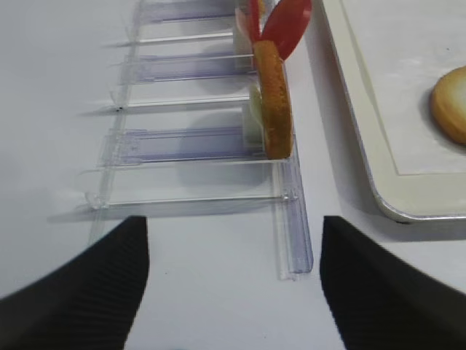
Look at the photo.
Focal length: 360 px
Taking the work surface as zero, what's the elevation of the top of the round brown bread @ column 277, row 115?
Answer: about 3.9 inches
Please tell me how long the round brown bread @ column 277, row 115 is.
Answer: about 3.8 inches
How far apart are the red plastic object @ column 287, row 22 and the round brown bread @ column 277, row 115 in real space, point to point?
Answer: about 5.8 inches
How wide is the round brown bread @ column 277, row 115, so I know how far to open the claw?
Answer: about 0.7 inches
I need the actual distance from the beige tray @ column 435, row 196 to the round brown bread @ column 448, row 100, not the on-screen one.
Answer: about 3.8 inches
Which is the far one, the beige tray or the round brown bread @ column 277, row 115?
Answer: the beige tray
